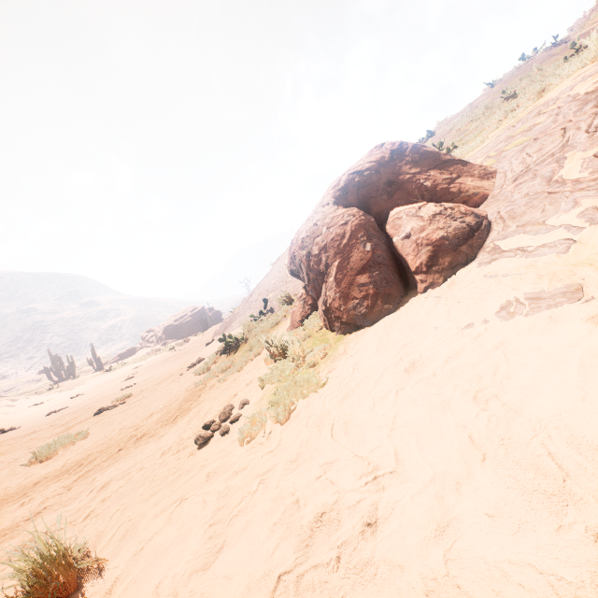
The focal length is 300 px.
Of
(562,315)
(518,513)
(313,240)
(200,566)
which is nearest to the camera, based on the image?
(518,513)

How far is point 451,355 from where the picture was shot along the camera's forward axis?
2.43 m

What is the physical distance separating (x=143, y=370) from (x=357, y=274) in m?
16.4

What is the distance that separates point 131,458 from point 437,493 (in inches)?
162

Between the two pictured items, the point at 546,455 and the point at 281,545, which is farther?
the point at 281,545

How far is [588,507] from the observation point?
1.12 metres

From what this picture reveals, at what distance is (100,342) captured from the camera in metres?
76.2

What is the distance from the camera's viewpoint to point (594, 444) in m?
1.34

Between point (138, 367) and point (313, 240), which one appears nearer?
point (313, 240)

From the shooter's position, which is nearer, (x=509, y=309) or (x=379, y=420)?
(x=379, y=420)

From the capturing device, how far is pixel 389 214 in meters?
5.03

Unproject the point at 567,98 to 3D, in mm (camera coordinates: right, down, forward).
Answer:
(4327, -3228, 4816)

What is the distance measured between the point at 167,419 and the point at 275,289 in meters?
5.94

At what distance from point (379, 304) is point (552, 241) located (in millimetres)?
1862

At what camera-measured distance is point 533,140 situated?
468 cm

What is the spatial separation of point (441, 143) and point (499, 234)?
19.9ft

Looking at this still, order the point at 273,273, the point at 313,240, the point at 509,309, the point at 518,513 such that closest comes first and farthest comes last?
1. the point at 518,513
2. the point at 509,309
3. the point at 313,240
4. the point at 273,273

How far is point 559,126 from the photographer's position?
4406 millimetres

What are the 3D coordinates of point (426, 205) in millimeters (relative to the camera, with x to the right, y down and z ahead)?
(1811, -1334, 4246)

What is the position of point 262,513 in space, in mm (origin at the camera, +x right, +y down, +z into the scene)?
(-239, 1387, 1935)

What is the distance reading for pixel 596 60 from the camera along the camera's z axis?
199 inches

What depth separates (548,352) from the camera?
1922 millimetres

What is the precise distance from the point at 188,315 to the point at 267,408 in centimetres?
5333
